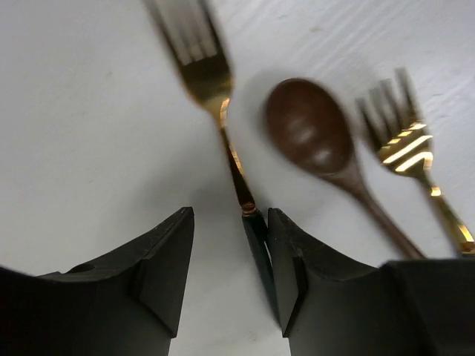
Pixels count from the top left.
approach-axis distance from the fingertips to the spoon - 0.016 m.
the brown utensil handle at (398, 236) lateral position vs fingertips - 0.089 m to the right.
the spoon lateral side vs the fingertips - Right.
